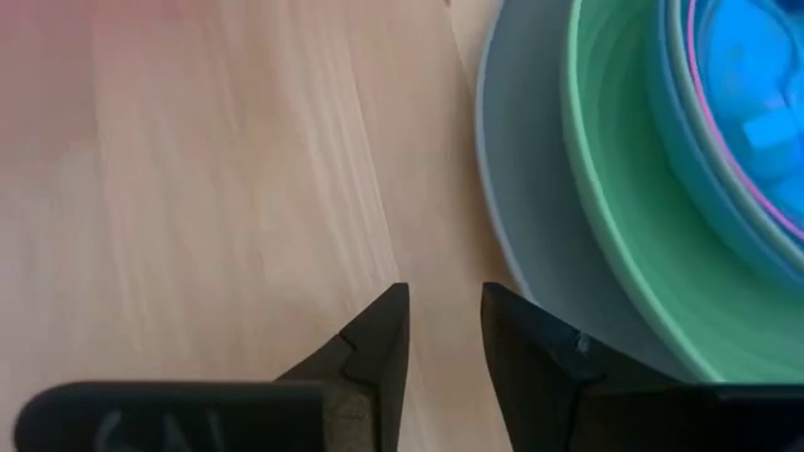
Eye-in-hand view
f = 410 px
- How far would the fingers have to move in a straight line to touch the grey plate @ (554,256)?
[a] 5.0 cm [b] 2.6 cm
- [a]
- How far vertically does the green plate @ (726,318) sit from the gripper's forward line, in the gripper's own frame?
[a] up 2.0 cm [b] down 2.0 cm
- [b]
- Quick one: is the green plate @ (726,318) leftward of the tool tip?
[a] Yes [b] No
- [b]
